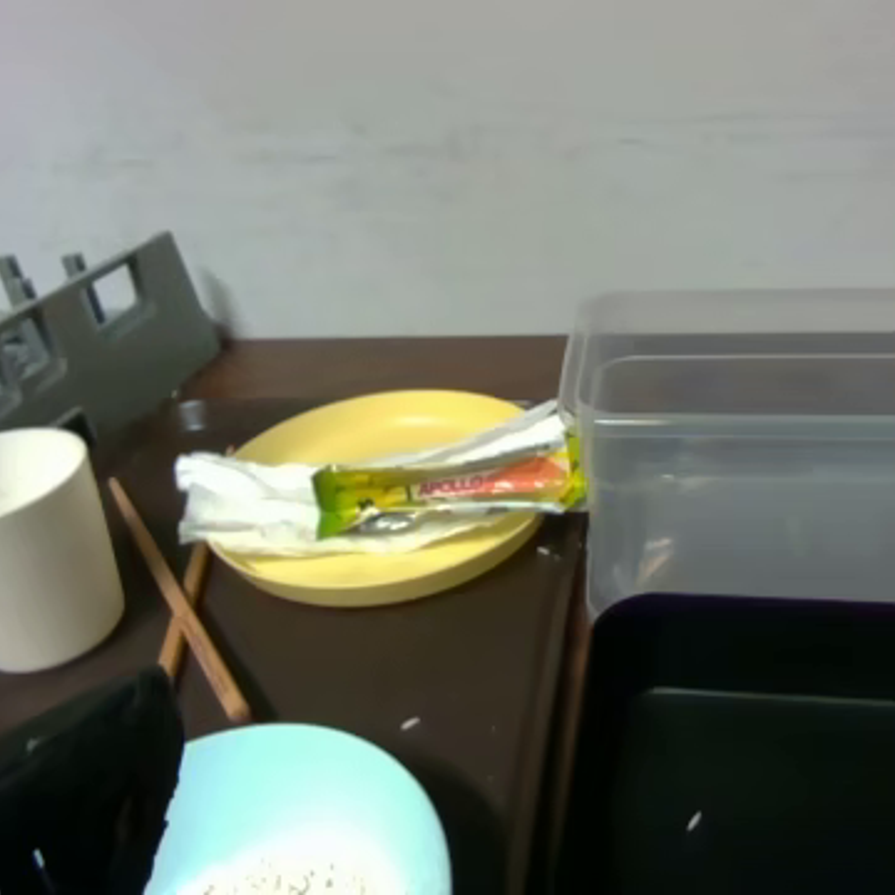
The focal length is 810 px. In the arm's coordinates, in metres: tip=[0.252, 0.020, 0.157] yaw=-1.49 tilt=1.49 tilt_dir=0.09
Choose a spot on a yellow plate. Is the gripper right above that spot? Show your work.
Yellow plate: at (384, 423)
Spot straight below the gripper: below the picture
Offset right in the picture ≈ -0.127 m
Offset up in the picture ≈ 0.368 m
Picture right, in the arm's axes = (cos(yaw), sin(yaw)) = (cos(-1.49), sin(-1.49)) = (0.081, -0.997)
Picture up, in the arm's axes = (-sin(yaw), cos(yaw)) = (0.997, 0.081)
Move = offset right × picture right + offset up × picture up = -0.127 × (0.081, -0.997) + 0.368 × (0.997, 0.081) = (0.357, 0.156) m
Target = tip + move = (0.252, 0.020) + (0.357, 0.156) = (0.609, 0.176) m
Length of the move = √(0.357² + 0.156²) = 0.390 m
Lined up (within 0.02 m)? 0.390 ≥ 0.02, so no
